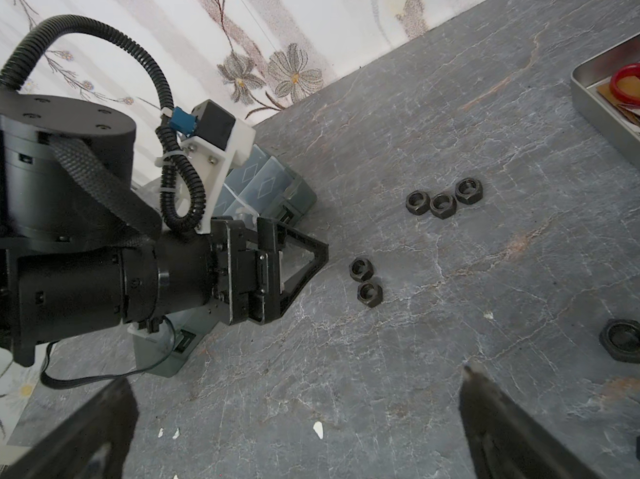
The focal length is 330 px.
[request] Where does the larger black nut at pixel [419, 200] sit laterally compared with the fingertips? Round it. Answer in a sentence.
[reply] The lateral move that lines the hand up with the larger black nut at pixel [419, 200] is 13 centimeters to the right.
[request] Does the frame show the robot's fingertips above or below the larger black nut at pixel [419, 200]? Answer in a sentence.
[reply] In the frame, the robot's fingertips are below the larger black nut at pixel [419, 200].
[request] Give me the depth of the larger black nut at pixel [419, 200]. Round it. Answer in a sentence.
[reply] From where the picture was taken, the larger black nut at pixel [419, 200] is about 33 centimeters away.
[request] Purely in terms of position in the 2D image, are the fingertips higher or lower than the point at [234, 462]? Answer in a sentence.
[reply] The fingertips are higher in the 2D image.
